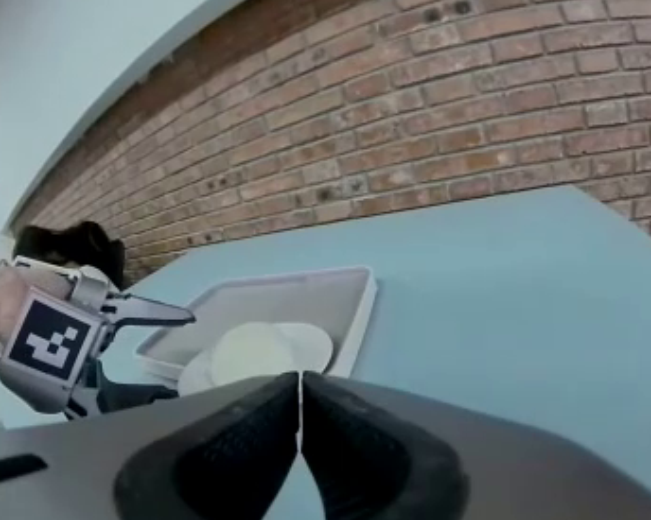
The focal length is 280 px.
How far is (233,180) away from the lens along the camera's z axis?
2.900 ft

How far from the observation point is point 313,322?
0.364 meters

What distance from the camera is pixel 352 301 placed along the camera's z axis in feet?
1.237

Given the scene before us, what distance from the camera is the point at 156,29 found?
587 mm

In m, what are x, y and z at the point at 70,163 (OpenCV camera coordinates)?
(-1.435, -0.516, 1.206)

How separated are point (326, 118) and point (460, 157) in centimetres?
35.6

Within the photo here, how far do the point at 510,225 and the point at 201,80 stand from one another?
36.94 inches

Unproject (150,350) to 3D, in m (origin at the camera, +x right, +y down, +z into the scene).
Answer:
(-0.262, 0.143, 0.384)

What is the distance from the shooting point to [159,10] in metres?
0.557

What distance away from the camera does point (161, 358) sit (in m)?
0.366

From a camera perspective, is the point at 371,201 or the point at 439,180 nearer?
the point at 439,180

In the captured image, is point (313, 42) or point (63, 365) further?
point (313, 42)

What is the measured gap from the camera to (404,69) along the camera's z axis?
22.85 inches

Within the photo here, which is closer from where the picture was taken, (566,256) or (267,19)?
(566,256)

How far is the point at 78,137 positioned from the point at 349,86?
1318 millimetres

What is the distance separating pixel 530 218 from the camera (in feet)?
1.508

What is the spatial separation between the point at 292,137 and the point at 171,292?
0.532 meters

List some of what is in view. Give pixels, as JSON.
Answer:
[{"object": "bowl", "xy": [248, 354]}]
